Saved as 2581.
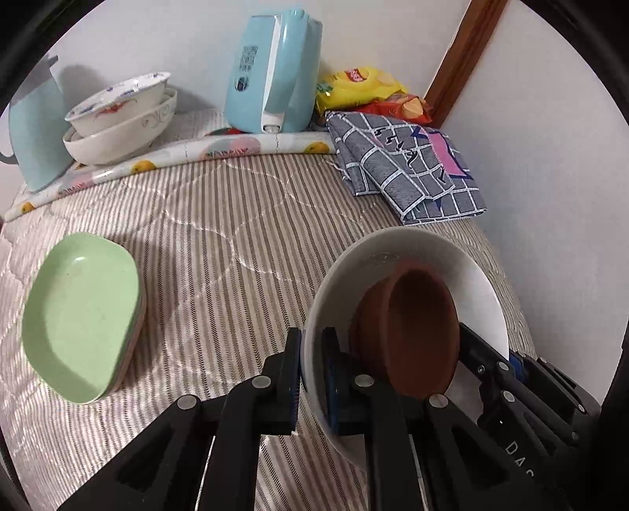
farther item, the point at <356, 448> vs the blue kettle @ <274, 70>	The blue kettle @ <274, 70>
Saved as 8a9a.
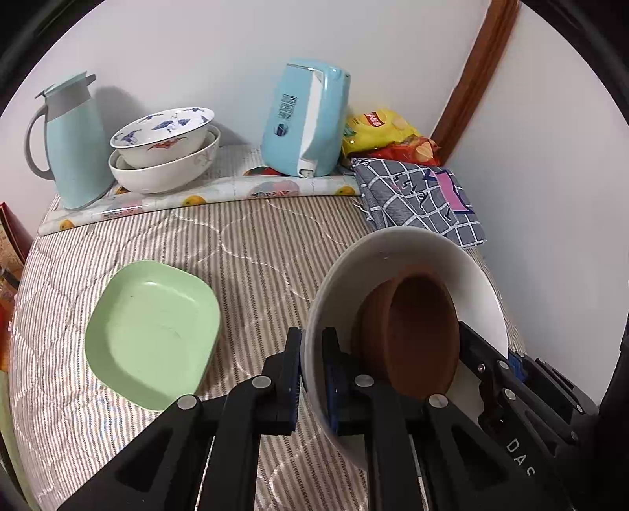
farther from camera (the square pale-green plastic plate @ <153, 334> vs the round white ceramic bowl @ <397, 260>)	The square pale-green plastic plate
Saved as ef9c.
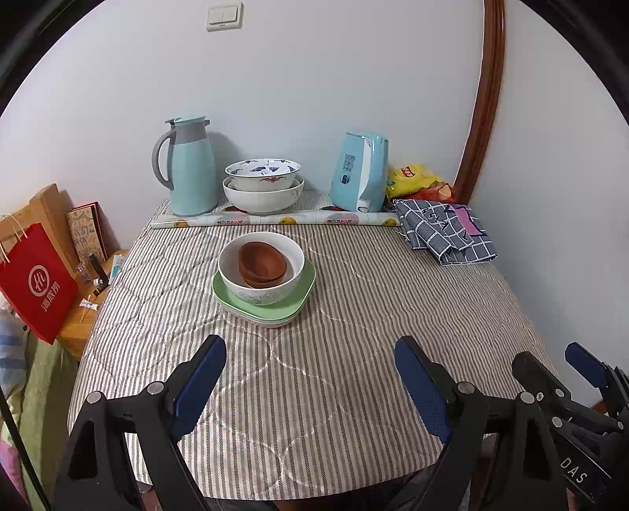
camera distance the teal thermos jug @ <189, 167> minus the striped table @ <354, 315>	88 millimetres
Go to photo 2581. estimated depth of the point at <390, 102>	335 millimetres
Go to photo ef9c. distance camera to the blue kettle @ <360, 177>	523 millimetres
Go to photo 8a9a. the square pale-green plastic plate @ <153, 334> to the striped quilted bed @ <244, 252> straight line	152 millimetres
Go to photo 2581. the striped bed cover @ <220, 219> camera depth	241 millimetres
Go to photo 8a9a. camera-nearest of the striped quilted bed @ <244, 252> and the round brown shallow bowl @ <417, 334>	The round brown shallow bowl
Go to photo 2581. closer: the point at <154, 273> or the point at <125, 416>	The point at <125, 416>
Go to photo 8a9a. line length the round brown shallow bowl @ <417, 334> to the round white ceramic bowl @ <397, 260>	43 millimetres
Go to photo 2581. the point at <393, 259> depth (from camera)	122 millimetres
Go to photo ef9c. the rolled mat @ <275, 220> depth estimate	515 millimetres
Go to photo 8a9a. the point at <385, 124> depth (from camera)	413 millimetres
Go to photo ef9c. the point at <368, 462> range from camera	206 millimetres
